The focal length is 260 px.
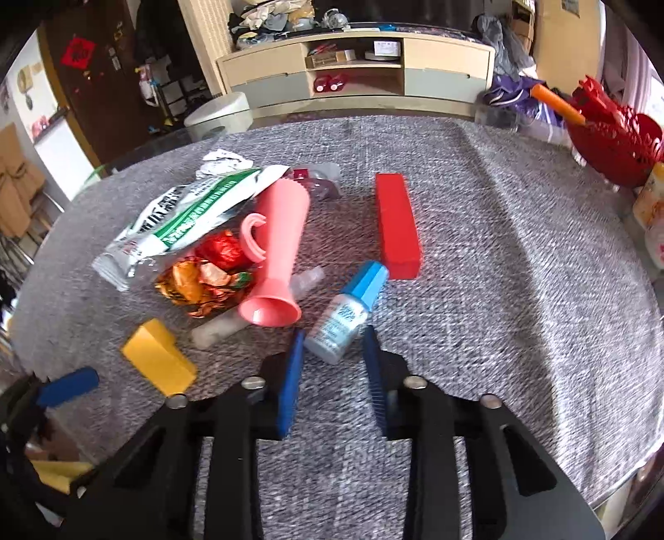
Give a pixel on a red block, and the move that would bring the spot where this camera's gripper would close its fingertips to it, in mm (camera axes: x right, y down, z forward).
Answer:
(396, 224), offset (37, -64, 13)

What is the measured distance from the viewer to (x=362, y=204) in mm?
182

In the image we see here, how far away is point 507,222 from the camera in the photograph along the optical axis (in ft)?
0.508

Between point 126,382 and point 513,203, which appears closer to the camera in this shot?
point 126,382

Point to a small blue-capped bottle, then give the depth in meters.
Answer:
(345,308), 0.117 meters

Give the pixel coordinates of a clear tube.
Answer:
(216, 330)

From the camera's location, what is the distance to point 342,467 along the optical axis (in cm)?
9.2

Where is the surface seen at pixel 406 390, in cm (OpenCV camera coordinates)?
(2.4, 3.8, 7.4)

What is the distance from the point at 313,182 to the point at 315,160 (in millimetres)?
71

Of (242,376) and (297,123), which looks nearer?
(242,376)

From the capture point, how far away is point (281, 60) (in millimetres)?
976

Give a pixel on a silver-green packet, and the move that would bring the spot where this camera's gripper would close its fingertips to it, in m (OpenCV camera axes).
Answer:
(187, 216), offset (-0.073, -0.065, -0.018)

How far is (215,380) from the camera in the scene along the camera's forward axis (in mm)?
122

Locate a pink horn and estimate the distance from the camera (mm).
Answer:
(276, 258), 126 mm

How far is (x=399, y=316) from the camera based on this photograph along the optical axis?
0.131 metres

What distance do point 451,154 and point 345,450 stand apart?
0.833ft

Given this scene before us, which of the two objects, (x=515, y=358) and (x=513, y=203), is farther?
(x=513, y=203)

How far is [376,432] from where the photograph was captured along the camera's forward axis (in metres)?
0.100

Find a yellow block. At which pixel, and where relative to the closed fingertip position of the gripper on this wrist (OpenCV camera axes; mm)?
[160,362], offset (-88, 9, -26)

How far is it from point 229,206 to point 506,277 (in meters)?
0.168

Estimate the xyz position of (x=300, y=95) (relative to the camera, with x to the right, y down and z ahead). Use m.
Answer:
(-0.172, -0.979, 1.152)

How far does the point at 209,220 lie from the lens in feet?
0.385

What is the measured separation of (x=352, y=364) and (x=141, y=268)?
11.5cm
